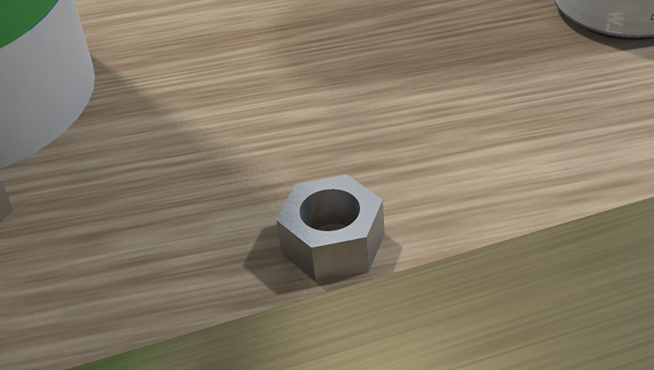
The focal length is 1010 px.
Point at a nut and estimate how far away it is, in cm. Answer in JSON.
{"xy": [326, 210], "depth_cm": 28.5}
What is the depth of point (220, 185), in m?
0.306
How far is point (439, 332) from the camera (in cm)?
24.2
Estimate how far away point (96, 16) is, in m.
0.382
